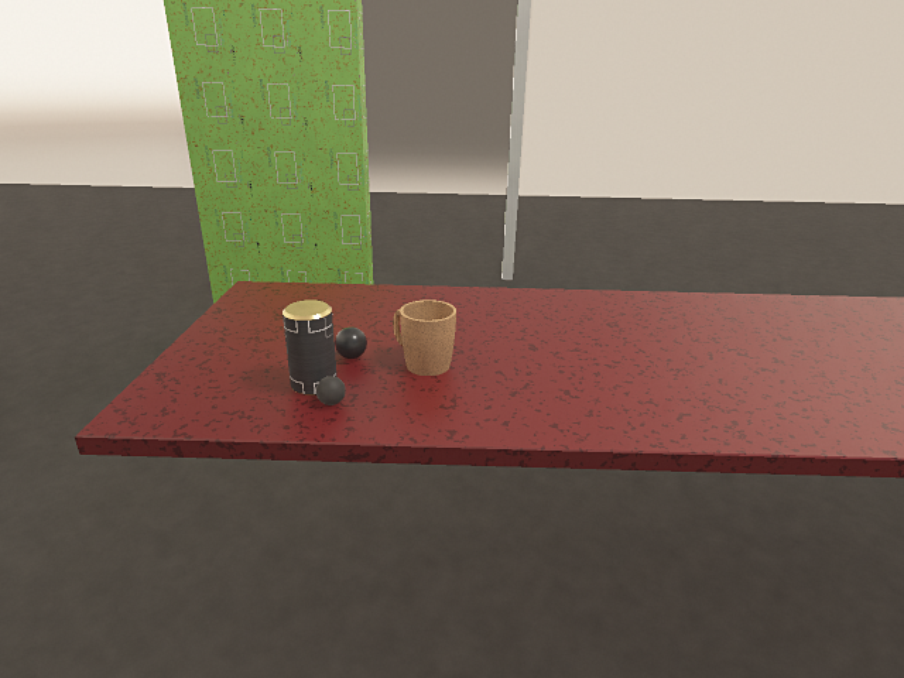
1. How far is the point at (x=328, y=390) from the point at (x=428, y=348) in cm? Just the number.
16.1
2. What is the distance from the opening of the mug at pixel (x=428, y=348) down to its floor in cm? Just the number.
8.8
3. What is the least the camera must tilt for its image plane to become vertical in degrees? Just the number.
25
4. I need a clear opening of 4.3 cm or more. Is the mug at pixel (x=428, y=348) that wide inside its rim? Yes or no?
Yes.
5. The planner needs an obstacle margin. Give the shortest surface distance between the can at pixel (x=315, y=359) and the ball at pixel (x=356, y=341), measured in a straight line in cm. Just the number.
4.2
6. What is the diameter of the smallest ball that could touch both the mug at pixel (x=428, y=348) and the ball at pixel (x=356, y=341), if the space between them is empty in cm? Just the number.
4.5
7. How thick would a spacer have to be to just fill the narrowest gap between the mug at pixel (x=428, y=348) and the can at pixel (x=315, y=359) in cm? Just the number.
10.2
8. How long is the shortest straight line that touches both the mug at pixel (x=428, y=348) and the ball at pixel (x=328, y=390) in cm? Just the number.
11.5
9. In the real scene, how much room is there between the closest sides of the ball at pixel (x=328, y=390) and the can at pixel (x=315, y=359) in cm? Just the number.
0.6
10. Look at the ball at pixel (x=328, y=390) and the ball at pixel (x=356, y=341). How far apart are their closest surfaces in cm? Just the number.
9.5
